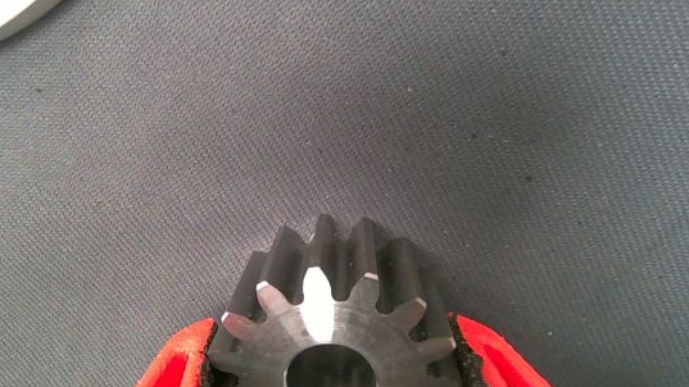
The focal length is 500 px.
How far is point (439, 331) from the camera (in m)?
0.08
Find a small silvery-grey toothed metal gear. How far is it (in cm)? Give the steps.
Location: (344, 369)
Opposite edges: (238, 381), (445, 312)
Size in the image = √((445 − 238)² + (381 − 312)²) = 218 px
Physical size ≈ 3.6 cm
Depth = focal length × physical size / size in the image = 500 × 3.6 / 218 = 8.3 cm
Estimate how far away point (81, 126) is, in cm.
9.6
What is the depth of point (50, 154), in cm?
9.9
